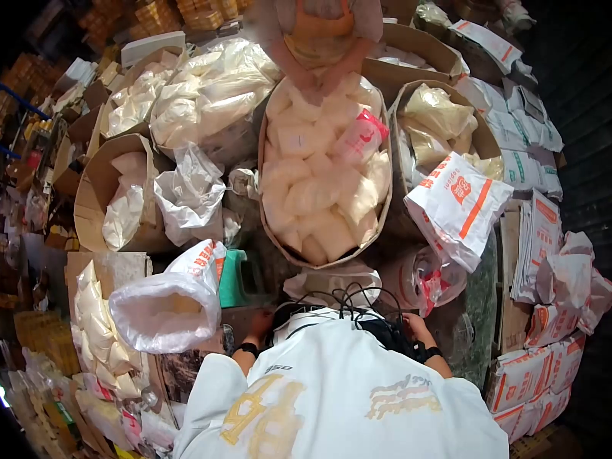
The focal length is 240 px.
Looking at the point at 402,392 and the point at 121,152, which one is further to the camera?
the point at 121,152

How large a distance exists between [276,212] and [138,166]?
1.042 meters

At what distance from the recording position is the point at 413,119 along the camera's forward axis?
3.306 ft

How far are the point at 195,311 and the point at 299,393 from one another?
895 mm

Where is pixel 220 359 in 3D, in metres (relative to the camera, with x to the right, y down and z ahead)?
(-0.171, 0.248, 0.387)

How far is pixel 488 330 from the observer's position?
1.309m

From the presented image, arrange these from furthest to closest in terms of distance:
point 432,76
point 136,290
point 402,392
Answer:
point 432,76, point 136,290, point 402,392

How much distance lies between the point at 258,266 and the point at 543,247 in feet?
7.184

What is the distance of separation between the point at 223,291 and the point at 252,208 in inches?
17.39

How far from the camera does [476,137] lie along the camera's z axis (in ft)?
3.225

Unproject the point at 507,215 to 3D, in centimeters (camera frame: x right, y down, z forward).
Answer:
(152.8, -11.9, 130.7)

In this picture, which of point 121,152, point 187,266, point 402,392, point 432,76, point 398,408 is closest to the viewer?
point 398,408

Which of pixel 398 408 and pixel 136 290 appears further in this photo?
pixel 136 290

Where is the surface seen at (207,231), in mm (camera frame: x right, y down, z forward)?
(-492, 7, 1105)

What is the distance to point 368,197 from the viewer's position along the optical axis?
789 millimetres

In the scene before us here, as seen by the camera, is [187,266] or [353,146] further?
[353,146]

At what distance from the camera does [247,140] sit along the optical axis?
1088mm

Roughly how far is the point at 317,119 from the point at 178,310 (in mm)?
991

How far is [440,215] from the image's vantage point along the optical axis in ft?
2.596

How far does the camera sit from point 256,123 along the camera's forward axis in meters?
1.060

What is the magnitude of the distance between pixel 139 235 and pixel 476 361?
93.38 inches

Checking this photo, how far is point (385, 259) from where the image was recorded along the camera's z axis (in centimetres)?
143.1

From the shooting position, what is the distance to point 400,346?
1.568ft
